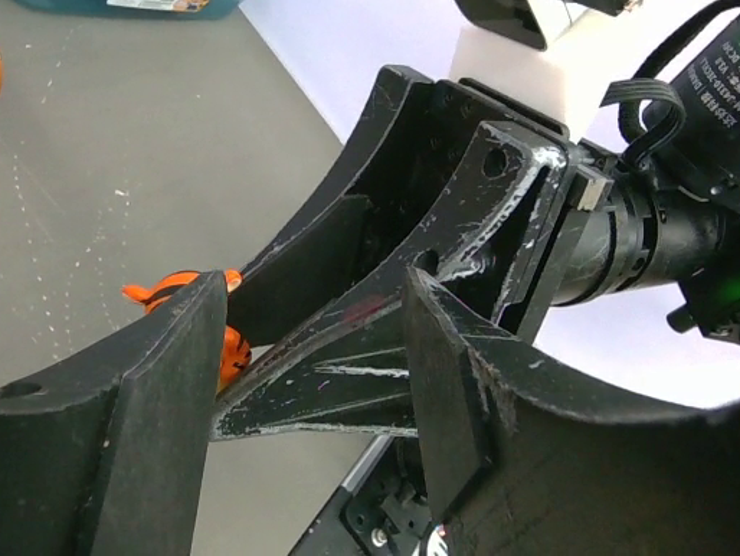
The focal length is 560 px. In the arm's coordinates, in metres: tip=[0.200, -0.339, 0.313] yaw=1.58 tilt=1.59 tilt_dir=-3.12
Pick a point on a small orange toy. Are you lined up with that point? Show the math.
Small orange toy: at (235, 355)
Spot straight below the gripper: (236, 342)
Error right in the picture: about -0.001 m
Error up in the picture: about -0.004 m
Picture right, in the arm's axes = (cos(yaw), sin(yaw)) = (cos(1.58), sin(1.58)) = (-0.009, 1.000)
Picture up, in the arm's axes = (-sin(yaw), cos(yaw)) = (-1.000, -0.009)
Move = error right * picture right + error up * picture up = -0.001 * (-0.009, 1.000) + (-0.004) * (-1.000, -0.009) = (0.004, -0.001) m
New position = tip + move = (0.200, -0.339) + (0.004, -0.001) = (0.204, -0.340) m
Distance to move = sqrt(0.004^2 + (-0.001)^2) = 0.004 m
Lined up (within 0.02 m)? 0.004 < 0.02, so yes
